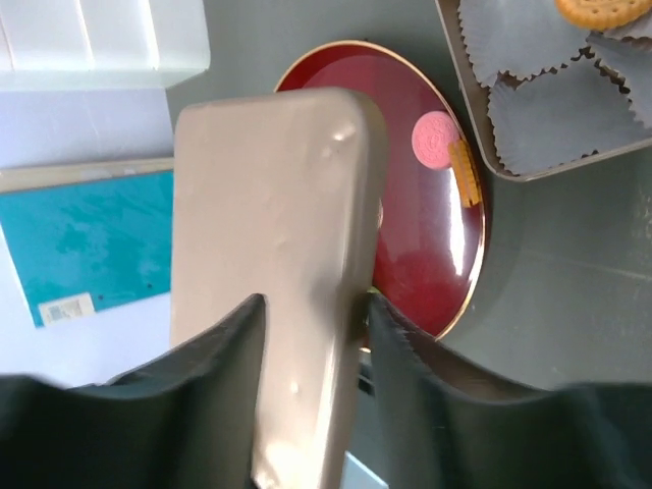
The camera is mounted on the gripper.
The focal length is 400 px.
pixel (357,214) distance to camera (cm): 13.6
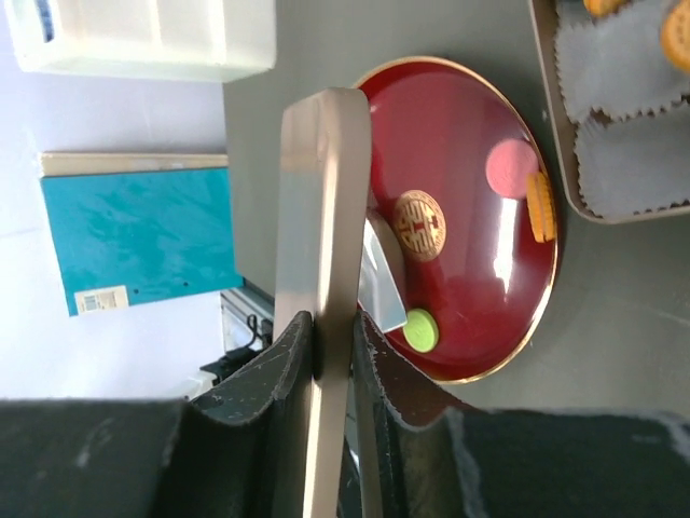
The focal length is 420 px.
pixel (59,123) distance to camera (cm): 66.5
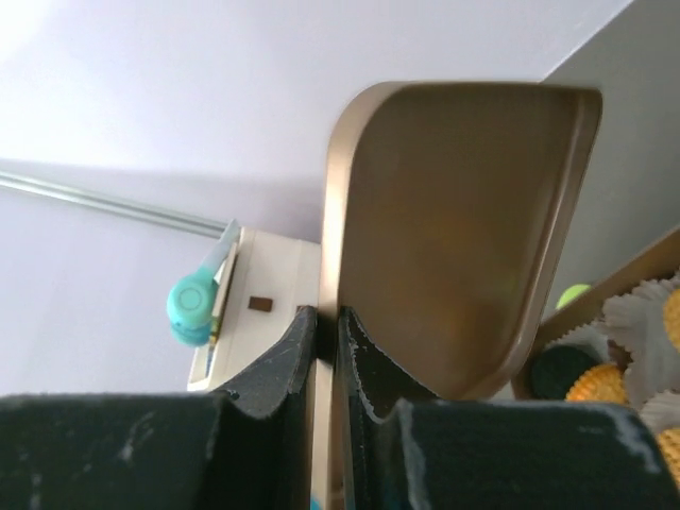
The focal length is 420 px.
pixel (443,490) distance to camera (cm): 3.0
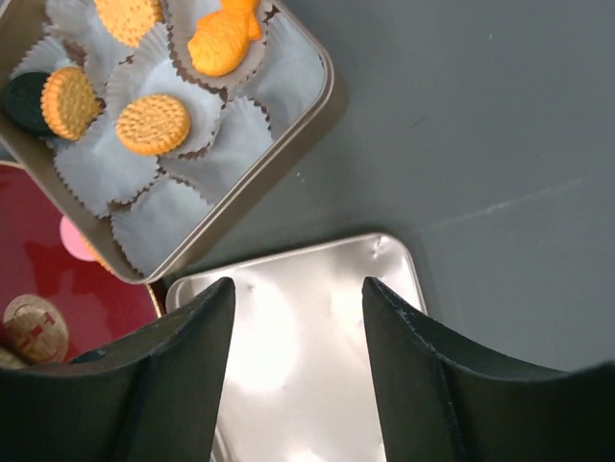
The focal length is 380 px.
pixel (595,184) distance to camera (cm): 22.0
